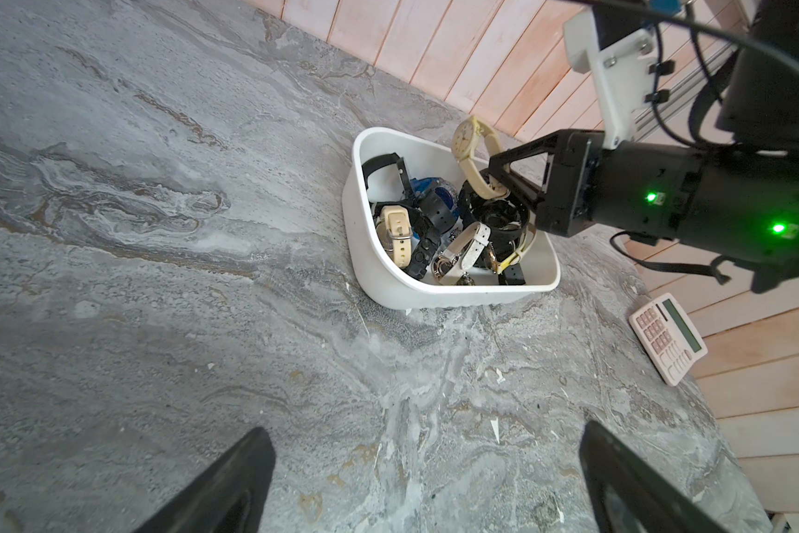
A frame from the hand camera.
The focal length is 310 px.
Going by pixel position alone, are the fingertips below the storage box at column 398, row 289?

yes

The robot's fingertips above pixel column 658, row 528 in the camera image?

yes

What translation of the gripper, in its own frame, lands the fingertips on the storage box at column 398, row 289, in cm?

left: 2.1; down: 3.8; forward: 14.0

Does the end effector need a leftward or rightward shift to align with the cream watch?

right

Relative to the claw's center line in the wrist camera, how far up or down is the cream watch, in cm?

up: 5.5

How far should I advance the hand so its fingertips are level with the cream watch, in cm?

21.8

